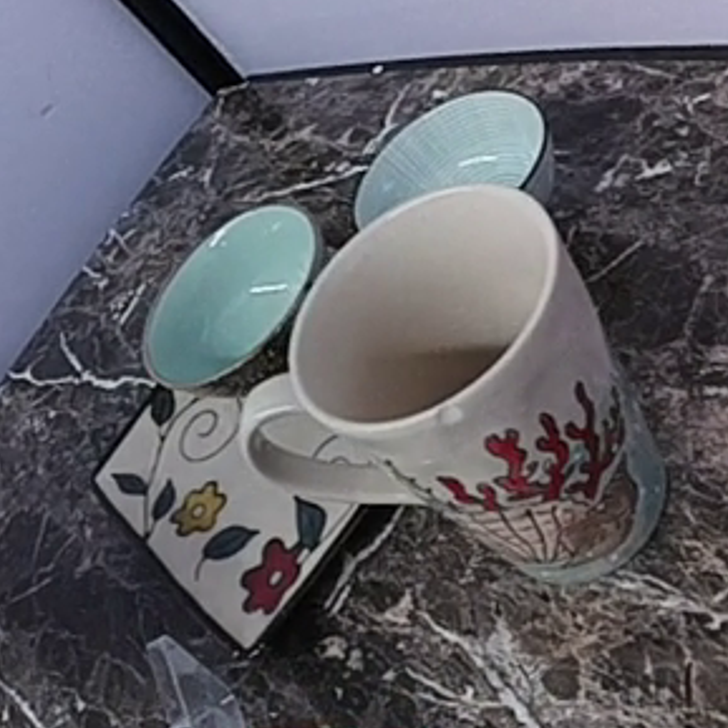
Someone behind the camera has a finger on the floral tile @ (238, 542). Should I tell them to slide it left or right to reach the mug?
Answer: right
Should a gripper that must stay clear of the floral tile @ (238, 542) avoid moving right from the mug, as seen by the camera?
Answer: no
